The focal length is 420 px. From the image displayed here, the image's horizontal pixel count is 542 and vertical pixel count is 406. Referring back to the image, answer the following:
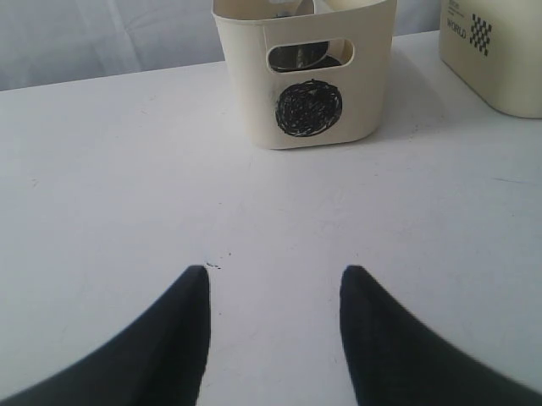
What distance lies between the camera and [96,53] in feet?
2.245

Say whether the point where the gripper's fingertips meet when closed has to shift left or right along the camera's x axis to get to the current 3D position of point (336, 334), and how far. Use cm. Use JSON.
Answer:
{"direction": "right", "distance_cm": 4.0}

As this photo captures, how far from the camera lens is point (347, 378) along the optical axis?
23.8 cm

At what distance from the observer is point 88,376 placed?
0.219 ft

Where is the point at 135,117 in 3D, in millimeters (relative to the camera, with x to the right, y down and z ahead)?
(-177, -89, 553)

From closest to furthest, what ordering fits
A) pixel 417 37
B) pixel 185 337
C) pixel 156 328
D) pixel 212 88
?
pixel 156 328, pixel 185 337, pixel 212 88, pixel 417 37

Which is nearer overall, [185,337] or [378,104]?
[185,337]

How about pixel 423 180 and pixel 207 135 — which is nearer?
pixel 423 180

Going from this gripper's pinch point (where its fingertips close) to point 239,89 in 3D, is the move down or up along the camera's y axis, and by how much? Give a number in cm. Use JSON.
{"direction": "up", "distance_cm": 12.0}

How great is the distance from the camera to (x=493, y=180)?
1.199ft

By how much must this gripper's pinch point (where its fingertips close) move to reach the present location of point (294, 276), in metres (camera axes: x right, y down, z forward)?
(0.016, 0.035, 0.183)

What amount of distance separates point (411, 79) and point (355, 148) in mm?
185

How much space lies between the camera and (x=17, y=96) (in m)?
0.664

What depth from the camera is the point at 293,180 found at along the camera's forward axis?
0.397m

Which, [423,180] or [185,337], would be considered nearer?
[185,337]

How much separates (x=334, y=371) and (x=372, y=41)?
0.255 metres

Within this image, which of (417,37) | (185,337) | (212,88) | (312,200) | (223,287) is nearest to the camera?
(185,337)

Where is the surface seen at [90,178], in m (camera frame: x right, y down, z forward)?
(-0.189, -0.007, 0.442)

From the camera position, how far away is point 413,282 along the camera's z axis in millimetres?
286

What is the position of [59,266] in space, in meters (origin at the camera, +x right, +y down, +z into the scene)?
(-0.168, 0.066, 0.338)

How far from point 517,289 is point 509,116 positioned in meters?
0.243

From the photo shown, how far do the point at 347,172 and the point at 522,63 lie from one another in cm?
18.8

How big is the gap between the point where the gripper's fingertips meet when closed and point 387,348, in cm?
3.7

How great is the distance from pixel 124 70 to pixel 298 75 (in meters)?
0.443

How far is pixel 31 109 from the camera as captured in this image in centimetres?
61.2

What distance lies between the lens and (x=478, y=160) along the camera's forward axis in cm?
39.1

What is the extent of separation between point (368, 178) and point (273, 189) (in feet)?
0.291
